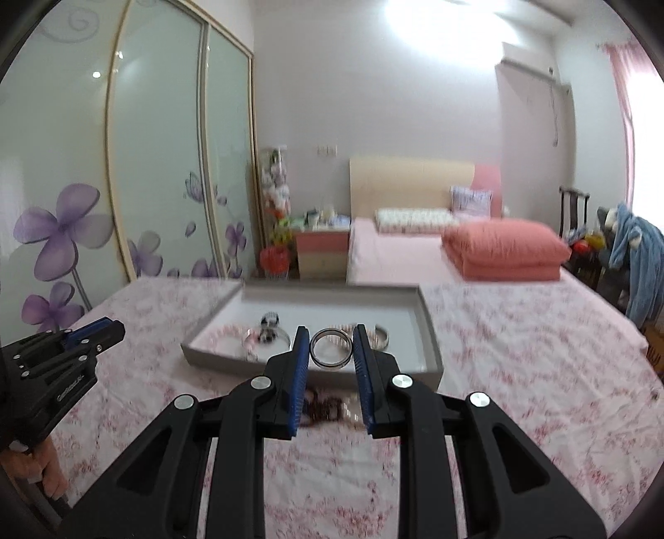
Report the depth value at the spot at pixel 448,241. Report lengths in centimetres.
148.9 centimetres.

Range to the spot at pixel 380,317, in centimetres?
39.8 centimetres.

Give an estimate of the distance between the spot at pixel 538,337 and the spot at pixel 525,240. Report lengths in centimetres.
103.6 centimetres.

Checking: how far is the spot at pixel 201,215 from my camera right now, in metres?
1.478 metres.

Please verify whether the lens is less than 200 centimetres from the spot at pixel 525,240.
Yep.

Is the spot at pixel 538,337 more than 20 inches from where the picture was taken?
Nope.

